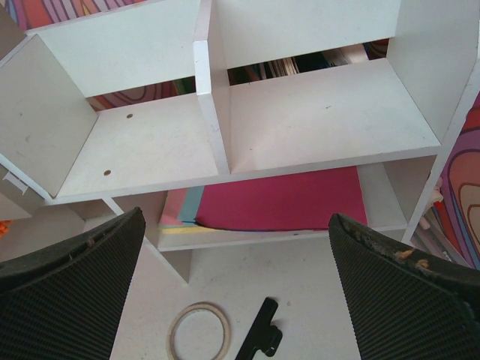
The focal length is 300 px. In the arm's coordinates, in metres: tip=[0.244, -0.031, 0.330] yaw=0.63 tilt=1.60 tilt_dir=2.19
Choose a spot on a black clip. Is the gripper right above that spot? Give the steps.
Black clip: at (264, 337)
Where the gripper would land: (260, 280)
Error right in the picture ≈ -0.032 m
Error up in the picture ≈ 0.023 m, after correcting for the viewing angle (in raw pixels, the point is below the landing spot)
Picture right, in the arm's axes = (cos(yaw), sin(yaw)) = (cos(0.63), sin(0.63)) = (0.808, 0.589)
Picture up, in the arm's axes = (-sin(yaw), cos(yaw)) = (-0.589, 0.808)
Move = error right * picture right + error up * picture up = -0.032 * (0.808, 0.589) + 0.023 * (-0.589, 0.808) = (-0.039, 0.000) m
New position = tip + move = (0.244, -0.031) + (-0.039, 0.000) = (0.205, -0.031) m
Length of the move = sqrt((-0.039)^2 + 0.000^2) = 0.039 m
Lined up (within 0.02 m)? 0.039 >= 0.02, so no
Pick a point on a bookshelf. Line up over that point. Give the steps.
Bookshelf: at (384, 116)
Where the gripper would land: (260, 280)
Error right in the picture ≈ 0.126 m
Error up in the picture ≈ 0.148 m
Picture right, in the arm's axes = (cos(yaw), sin(yaw)) = (cos(0.63), sin(0.63)) = (0.808, 0.589)
Picture up, in the arm's axes = (-sin(yaw), cos(yaw)) = (-0.589, 0.808)
Move = error right * picture right + error up * picture up = 0.126 * (0.808, 0.589) + 0.148 * (-0.589, 0.808) = (0.015, 0.194) m
New position = tip + move = (0.244, -0.031) + (0.015, 0.194) = (0.259, 0.163) m
Length of the move = sqrt(0.015^2 + 0.194^2) = 0.195 m
Lined up already (within 0.02 m)? 0.195 >= 0.02, so no
